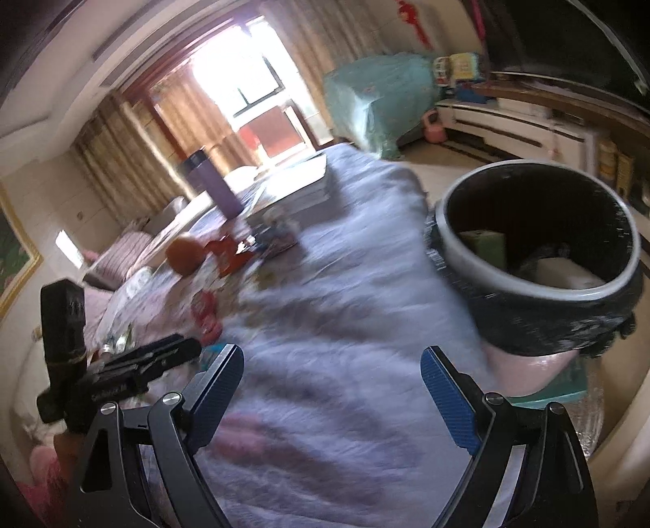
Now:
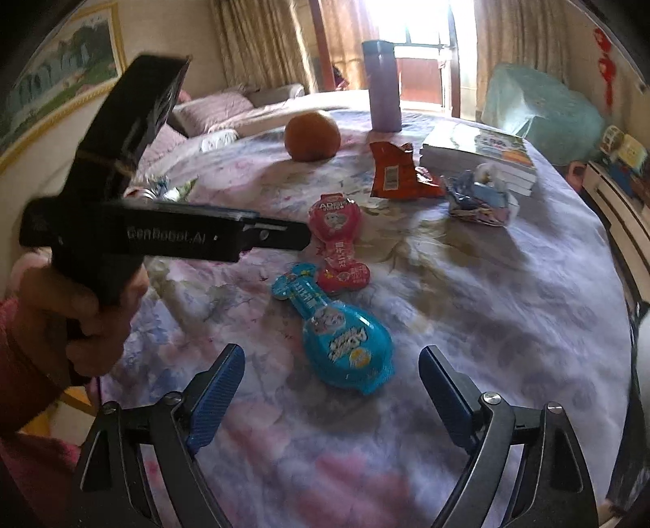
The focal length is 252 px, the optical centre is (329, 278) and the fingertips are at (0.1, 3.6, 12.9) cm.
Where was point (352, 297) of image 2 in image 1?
[218, 341]
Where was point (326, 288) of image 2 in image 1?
[206, 343]
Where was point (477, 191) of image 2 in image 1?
[268, 234]
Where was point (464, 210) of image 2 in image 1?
[264, 253]
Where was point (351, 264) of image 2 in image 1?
[213, 325]
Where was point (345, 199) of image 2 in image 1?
[203, 291]
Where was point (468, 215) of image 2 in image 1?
[268, 254]
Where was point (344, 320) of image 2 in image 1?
[209, 352]
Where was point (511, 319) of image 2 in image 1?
[292, 299]
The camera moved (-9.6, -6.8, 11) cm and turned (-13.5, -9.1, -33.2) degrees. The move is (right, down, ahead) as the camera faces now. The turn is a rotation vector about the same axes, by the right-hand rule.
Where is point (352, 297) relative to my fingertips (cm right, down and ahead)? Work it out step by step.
In image 1: (218, 341)
Lens distortion: too large to triangulate
Estimated depth: about 15.4 cm
Right of the camera = (x - centre x) * depth / focal length = (352 - 329) * 15.4 / 252 = 1.4 cm
Down from the camera = (y - centre y) * depth / focal length = (297 - 278) * 15.4 / 252 = 1.2 cm
Offset = (right, down, depth) - fingertips = (1.4, 1.2, 15.4) - (0.1, 3.6, 12.9) = (1.3, -2.4, 2.5) cm
Would closing now pinch that exact spot? no
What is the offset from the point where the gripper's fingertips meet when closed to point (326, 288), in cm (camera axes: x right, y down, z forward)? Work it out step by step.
In image 1: (206, 343)
Lens distortion: too large to triangulate
Estimated depth: about 16.0 cm
Right of the camera = (x - centre x) * depth / focal length = (326 - 329) * 16.0 / 252 = -0.2 cm
Down from the camera = (y - centre y) * depth / focal length = (288 - 278) * 16.0 / 252 = 0.6 cm
Offset = (right, down, depth) - fingertips = (-0.2, 0.6, 16.0) - (0.1, 3.6, 12.9) = (-0.3, -3.0, 3.1) cm
Would closing now pinch that exact spot? no
